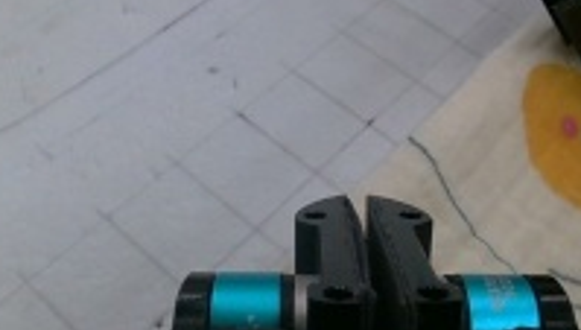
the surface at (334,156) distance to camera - 14.6 centimetres
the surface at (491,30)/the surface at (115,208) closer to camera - the surface at (115,208)
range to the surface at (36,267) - 12.2 centimetres
